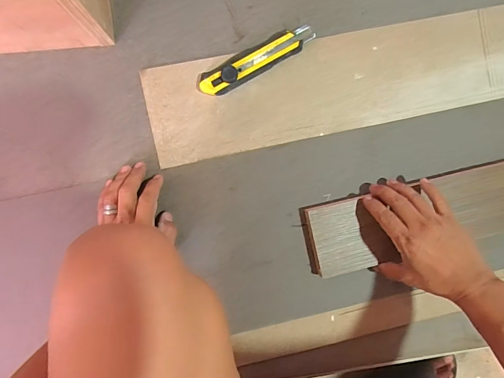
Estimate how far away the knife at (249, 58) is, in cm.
45.1
